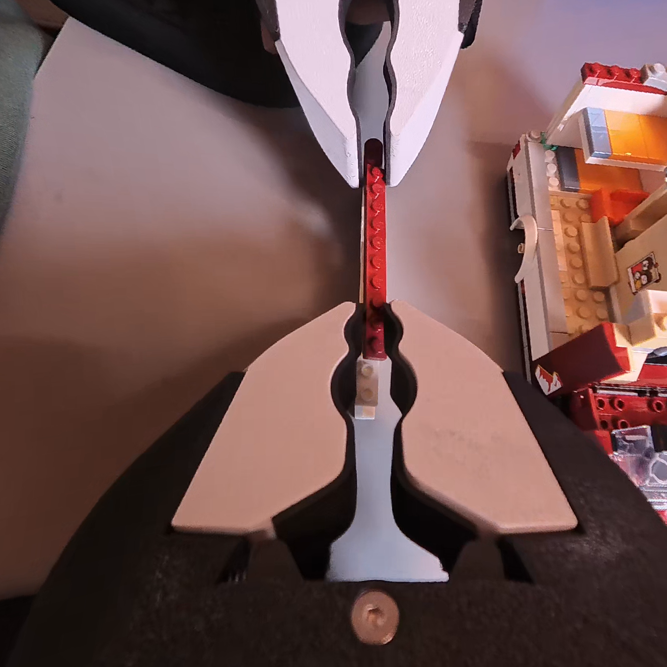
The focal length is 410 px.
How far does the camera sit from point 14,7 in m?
0.238

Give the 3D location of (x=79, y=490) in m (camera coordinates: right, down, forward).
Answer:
(-0.090, 0.057, 0.159)

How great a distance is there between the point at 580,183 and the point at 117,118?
0.227 meters

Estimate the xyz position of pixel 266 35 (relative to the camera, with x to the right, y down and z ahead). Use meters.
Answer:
(-0.027, -0.129, 0.180)

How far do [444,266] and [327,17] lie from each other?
108 mm

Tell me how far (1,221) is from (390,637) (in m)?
0.225

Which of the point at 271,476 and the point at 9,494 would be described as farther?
the point at 9,494

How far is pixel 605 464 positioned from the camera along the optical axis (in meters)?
0.068

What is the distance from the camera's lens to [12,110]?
0.206m

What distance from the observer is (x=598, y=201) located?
0.174m

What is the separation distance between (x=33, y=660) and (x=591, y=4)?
397 mm

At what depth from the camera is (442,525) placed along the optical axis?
67 mm

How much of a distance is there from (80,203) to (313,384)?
0.166 metres

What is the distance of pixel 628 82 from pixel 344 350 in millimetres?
165

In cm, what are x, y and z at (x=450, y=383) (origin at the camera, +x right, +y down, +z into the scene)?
(2.7, 1.2, 9.0)

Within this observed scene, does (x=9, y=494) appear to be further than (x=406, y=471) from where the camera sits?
Yes

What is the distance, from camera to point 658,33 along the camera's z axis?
25.3 centimetres

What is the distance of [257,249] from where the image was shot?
7.59 inches

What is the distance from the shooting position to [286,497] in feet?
0.226

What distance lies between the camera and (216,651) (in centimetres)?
4.8
